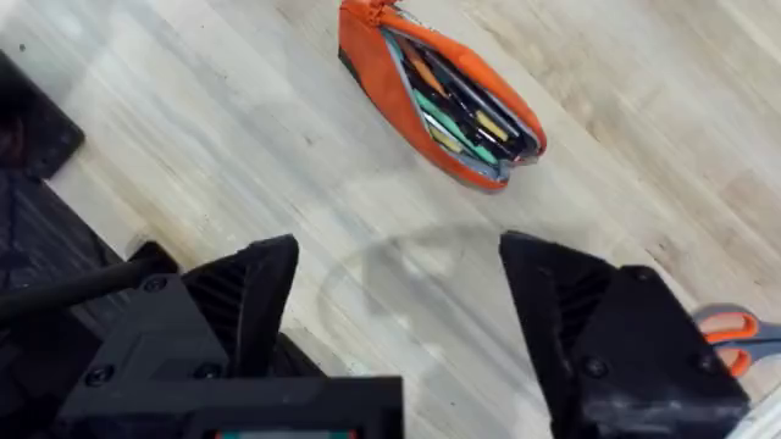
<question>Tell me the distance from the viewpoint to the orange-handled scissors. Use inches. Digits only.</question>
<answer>17.9</answer>
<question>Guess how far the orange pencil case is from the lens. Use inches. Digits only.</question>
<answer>15.8</answer>
